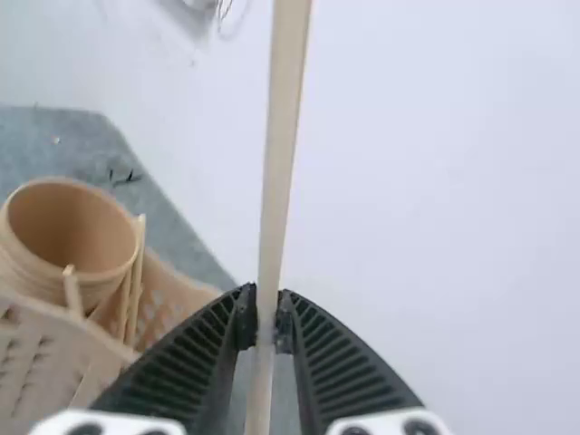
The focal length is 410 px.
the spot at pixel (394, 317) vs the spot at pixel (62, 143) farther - The spot at pixel (62, 143)
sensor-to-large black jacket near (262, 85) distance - No large black jacket visible
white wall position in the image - (453, 181)
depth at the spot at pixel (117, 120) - 0.595 metres
